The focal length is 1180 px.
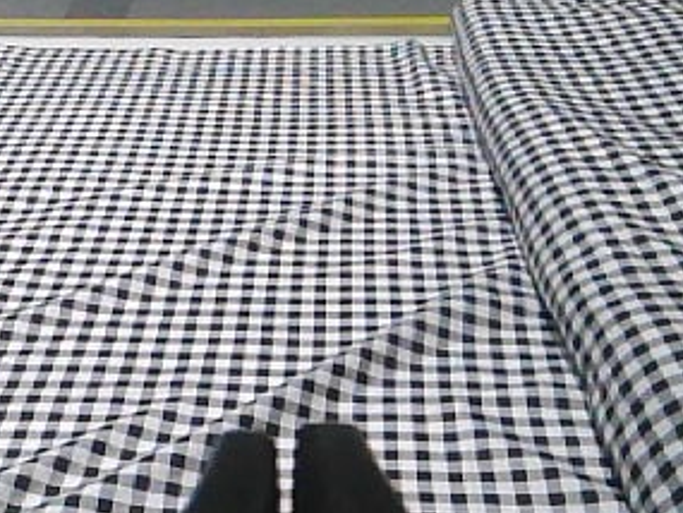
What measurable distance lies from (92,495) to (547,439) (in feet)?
1.018

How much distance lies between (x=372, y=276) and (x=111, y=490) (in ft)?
1.064

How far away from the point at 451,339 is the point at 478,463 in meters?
0.145

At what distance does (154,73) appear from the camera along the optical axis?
1439 millimetres

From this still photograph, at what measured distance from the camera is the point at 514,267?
3.311 feet

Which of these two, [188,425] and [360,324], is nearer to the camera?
[188,425]

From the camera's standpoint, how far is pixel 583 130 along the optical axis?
1088mm

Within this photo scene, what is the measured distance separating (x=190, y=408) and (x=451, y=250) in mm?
303

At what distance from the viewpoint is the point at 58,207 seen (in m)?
1.134

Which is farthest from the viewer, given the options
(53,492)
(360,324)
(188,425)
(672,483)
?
(360,324)

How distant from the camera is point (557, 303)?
91.5cm

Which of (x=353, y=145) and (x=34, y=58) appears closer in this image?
(x=353, y=145)

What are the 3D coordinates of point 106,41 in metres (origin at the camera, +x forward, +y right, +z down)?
(1.533, -0.307, -0.281)

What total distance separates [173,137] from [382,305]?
0.403m

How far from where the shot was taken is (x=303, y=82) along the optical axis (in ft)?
4.612

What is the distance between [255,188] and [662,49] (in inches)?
18.17

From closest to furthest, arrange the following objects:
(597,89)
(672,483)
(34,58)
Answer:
(672,483)
(597,89)
(34,58)

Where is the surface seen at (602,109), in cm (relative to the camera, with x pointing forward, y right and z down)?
(114.2, 25.0, -14.1)

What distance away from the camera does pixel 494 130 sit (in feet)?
3.818

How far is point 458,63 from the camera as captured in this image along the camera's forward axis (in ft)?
4.509

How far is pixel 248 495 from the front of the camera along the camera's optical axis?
101 mm

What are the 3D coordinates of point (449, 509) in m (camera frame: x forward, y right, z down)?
(0.769, 0.069, 0.162)

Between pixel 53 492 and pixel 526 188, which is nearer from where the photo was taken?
pixel 53 492
